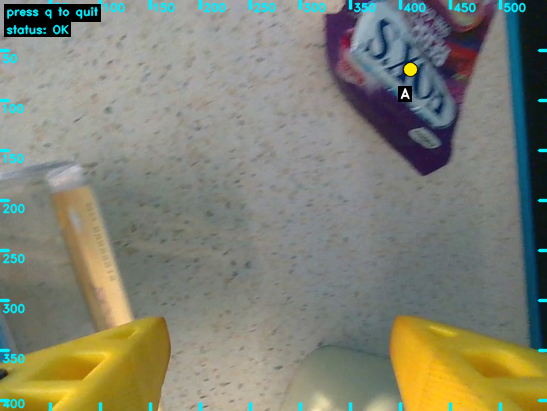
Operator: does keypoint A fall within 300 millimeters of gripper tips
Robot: Yep
